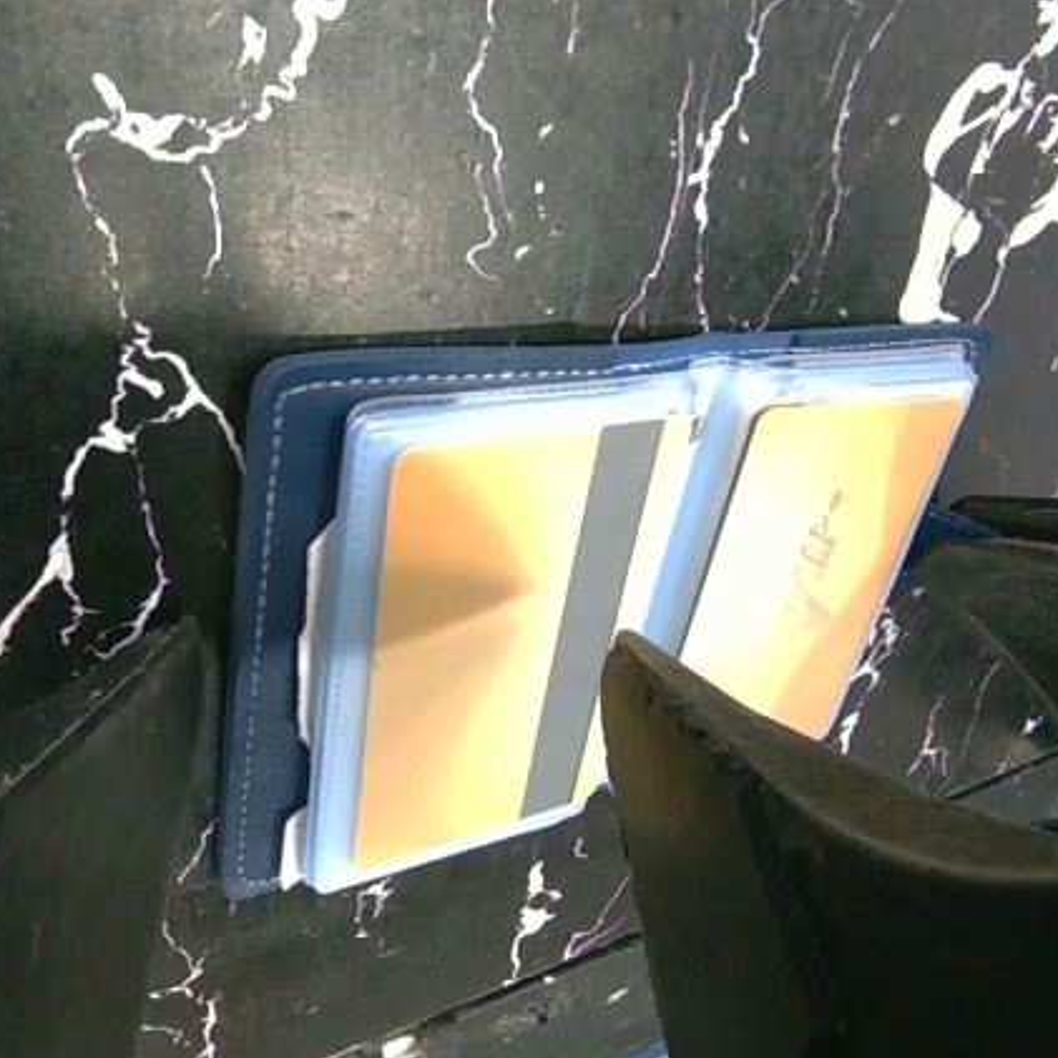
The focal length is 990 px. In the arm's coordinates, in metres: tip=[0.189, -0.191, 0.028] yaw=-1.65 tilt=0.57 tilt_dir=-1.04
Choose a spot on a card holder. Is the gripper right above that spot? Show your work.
Card holder: at (345, 425)
Where the gripper would land: (384, 630)
Gap right in the picture ≈ -0.003 m
Gap up in the picture ≈ 0.034 m
Picture right, in the arm's axes = (cos(yaw), sin(yaw)) = (cos(-1.65), sin(-1.65)) = (-0.079, -0.997)
Picture up, in the arm's axes = (-sin(yaw), cos(yaw)) = (0.997, -0.079)
Move = gap right × picture right + gap up × picture up = -0.003 × (-0.079, -0.997) + 0.034 × (0.997, -0.079) = (0.034, 0.000) m
New position = tip + move = (0.189, -0.191) + (0.034, 0.000) = (0.223, -0.191) m
Length of the move = √(0.034² + 0.000²) = 0.034 m
Lined up (within 0.02 m)? 0.034 ≥ 0.02, so no
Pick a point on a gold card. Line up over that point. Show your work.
Gold card: at (838, 476)
Where the gripper would land: (384, 630)
Gap right in the picture ≈ 0.093 m
Gap up in the picture ≈ 0.006 m
Picture right, in the arm's axes = (cos(yaw), sin(yaw)) = (cos(-1.65), sin(-1.65)) = (-0.079, -0.997)
Picture up, in the arm's axes = (-sin(yaw), cos(yaw)) = (0.997, -0.079)
Move = gap right × picture right + gap up × picture up = 0.093 × (-0.079, -0.997) + 0.006 × (0.997, -0.079) = (-0.001, -0.093) m
New position = tip + move = (0.189, -0.191) + (-0.001, -0.093) = (0.188, -0.284) m
Length of the move = √((-0.001)² + (-0.093)²) = 0.093 m
Lined up already (within 0.02 m)? 0.093 ≥ 0.02, so no
